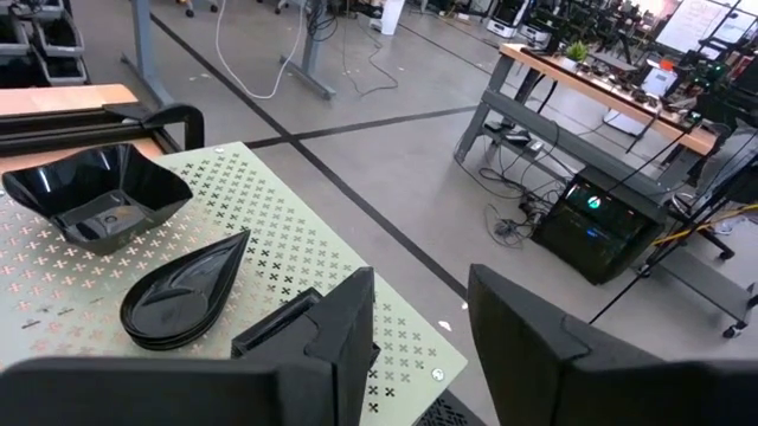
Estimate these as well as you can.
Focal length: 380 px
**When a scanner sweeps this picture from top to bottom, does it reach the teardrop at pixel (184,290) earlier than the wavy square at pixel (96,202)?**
no

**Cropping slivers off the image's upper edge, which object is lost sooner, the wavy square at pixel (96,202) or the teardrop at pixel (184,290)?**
the wavy square

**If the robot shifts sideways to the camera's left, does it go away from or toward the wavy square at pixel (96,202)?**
toward

